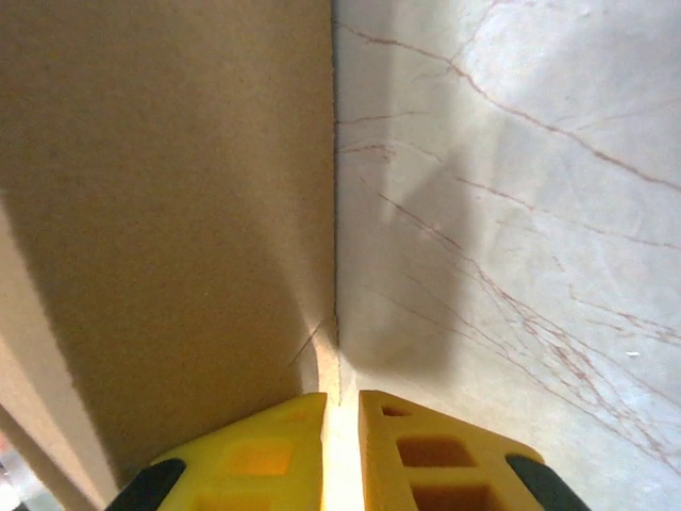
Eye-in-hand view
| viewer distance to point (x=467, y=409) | 82 millimeters |
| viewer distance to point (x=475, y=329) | 74 millimeters |
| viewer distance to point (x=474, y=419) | 82 millimeters |
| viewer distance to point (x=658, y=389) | 60 millimeters |
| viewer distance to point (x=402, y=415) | 79 millimeters |
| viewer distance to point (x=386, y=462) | 62 millimeters |
